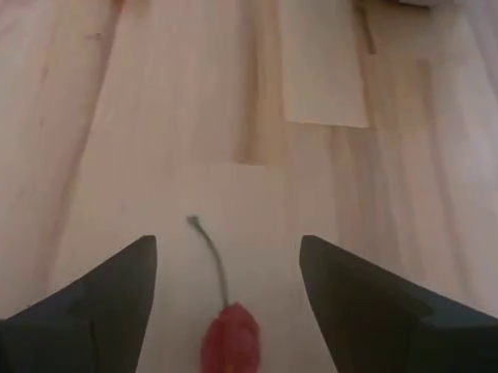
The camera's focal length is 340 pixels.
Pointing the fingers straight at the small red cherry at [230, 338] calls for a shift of 1 mm left and 32 mm down.
